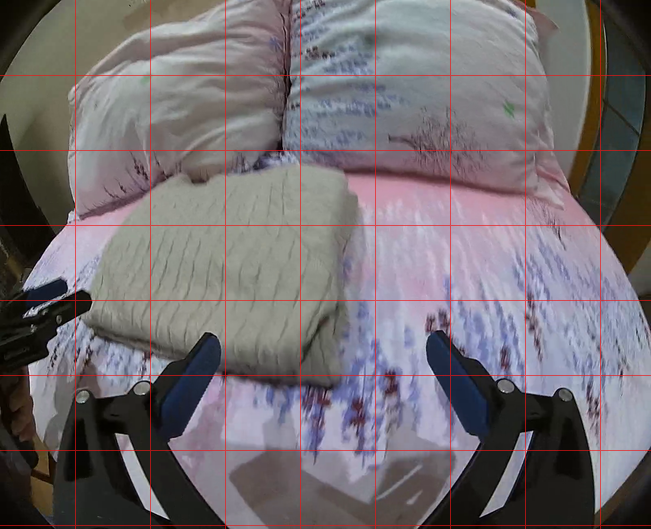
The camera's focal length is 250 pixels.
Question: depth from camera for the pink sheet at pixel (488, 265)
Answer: ~20.7 centimeters

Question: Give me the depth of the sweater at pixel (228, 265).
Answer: ~16.3 centimeters

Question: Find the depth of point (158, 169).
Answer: ~31.5 centimeters

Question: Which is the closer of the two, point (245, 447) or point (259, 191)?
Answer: Point (245, 447)

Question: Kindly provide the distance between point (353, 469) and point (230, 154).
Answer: ~37.5 centimeters

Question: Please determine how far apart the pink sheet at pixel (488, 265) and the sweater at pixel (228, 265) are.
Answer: ~23.1 centimeters

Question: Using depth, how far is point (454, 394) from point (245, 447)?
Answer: ~12.6 centimeters

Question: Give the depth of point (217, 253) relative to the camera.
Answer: ~17.1 centimeters

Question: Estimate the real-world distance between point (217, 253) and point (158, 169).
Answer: ~27.9 centimeters

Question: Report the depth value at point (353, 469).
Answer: ~11.0 centimeters

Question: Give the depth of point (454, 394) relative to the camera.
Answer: ~7.9 centimeters

